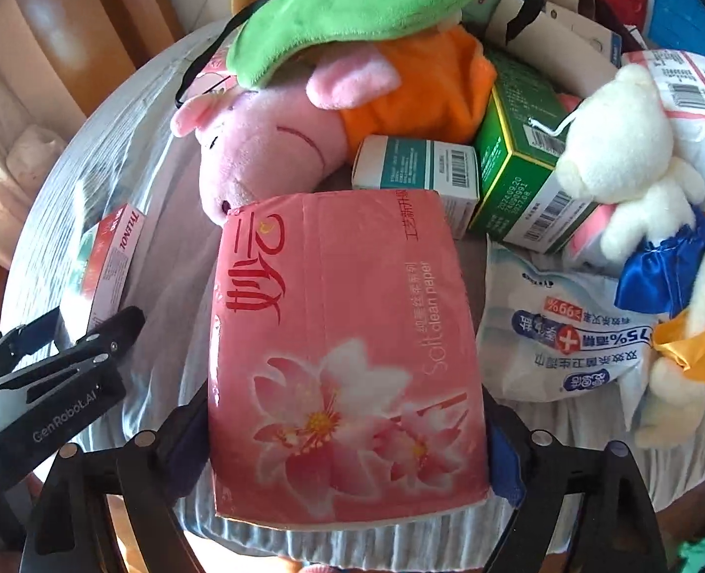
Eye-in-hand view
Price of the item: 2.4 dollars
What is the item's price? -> The item's price is 2.4 dollars.
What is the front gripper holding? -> It is holding a pink pack of tissues with flowers printed on it.
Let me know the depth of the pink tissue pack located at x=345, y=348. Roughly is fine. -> About 9cm
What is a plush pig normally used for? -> It is a soft toy for playing with or cuddling.
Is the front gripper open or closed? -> Open around an object
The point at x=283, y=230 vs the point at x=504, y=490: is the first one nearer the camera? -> No
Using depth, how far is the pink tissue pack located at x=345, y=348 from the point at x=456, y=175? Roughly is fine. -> About 10cm
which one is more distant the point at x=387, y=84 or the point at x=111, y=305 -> The point at x=111, y=305
